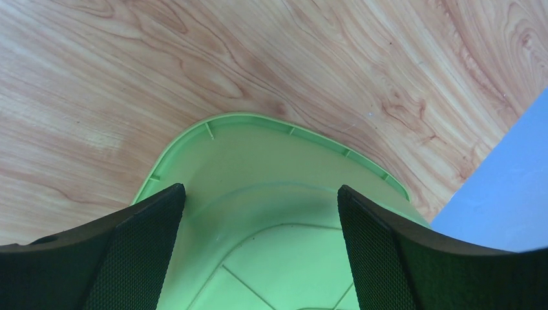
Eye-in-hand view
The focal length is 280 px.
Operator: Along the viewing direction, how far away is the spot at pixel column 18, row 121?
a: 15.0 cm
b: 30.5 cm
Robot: a
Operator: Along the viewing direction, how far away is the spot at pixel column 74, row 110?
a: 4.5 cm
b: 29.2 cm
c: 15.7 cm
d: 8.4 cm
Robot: c
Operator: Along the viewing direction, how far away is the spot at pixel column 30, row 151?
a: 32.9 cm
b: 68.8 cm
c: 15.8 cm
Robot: c
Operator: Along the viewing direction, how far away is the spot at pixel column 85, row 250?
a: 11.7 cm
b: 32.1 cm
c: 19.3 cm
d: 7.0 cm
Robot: d
